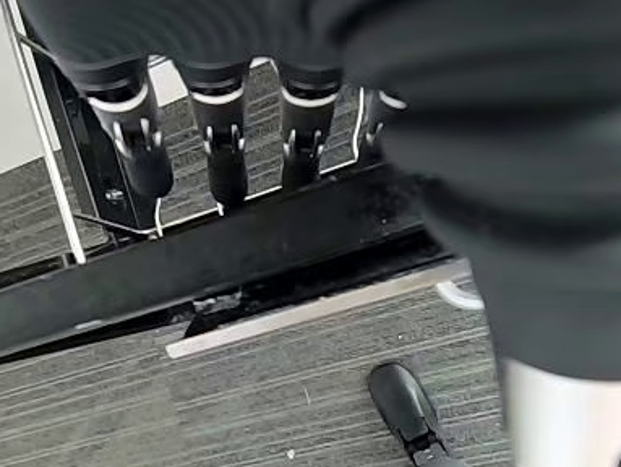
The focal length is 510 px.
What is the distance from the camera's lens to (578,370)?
6.5cm

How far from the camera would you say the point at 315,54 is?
0.080 m

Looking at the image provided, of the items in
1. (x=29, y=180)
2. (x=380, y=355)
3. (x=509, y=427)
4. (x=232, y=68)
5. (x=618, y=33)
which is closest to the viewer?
(x=618, y=33)

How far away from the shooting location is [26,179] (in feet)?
2.717

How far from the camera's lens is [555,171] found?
0.055m

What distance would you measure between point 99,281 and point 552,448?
0.118 m

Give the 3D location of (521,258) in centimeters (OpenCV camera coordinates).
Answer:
(2.5, 0.3, 6.1)

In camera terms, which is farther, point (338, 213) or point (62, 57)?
point (338, 213)

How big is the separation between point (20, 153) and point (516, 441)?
0.866 m

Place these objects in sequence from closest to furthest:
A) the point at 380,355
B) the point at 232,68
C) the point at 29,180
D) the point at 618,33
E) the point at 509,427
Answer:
1. the point at 618,33
2. the point at 509,427
3. the point at 232,68
4. the point at 380,355
5. the point at 29,180

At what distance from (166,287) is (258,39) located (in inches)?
2.95

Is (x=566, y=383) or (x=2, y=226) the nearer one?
(x=566, y=383)

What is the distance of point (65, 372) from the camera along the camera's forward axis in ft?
2.646

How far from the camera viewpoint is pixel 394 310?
27.51 inches

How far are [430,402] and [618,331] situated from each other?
66.9cm

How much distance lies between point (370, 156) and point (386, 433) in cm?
62.6

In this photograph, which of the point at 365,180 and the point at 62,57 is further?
the point at 365,180

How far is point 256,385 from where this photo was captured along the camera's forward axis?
2.412ft

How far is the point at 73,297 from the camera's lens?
0.461 feet

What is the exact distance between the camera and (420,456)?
652 mm

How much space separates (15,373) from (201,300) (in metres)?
0.863

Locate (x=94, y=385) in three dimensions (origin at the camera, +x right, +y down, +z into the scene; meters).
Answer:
(-0.355, 0.247, 0.794)

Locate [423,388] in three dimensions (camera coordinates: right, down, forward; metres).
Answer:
(0.157, 0.215, 0.682)
